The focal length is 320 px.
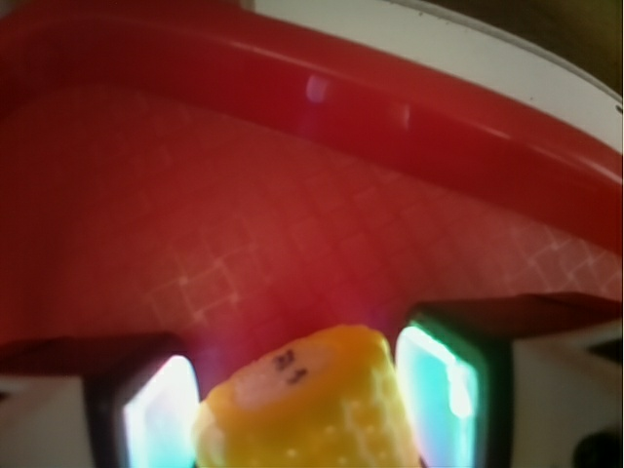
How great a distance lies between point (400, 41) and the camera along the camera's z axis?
86mm

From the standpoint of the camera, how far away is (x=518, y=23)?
0.092 metres

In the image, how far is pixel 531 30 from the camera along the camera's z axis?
9.3cm

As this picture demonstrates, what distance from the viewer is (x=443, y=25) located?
0.088m

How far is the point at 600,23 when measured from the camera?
0.317 ft

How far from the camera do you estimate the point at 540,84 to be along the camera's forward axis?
8.8 centimetres

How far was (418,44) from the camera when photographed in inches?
3.39
